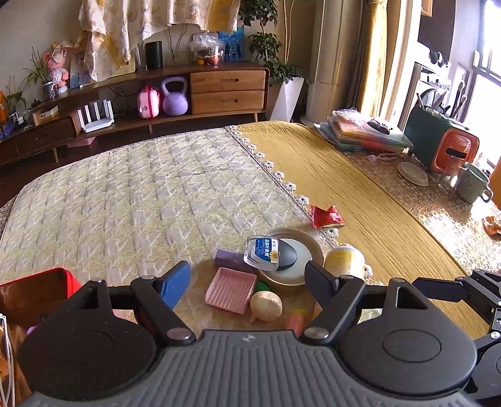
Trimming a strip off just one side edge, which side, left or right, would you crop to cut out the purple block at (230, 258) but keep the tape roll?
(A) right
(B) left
(B) left

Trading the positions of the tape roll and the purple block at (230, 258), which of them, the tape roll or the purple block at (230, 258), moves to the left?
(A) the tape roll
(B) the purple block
(A) the tape roll

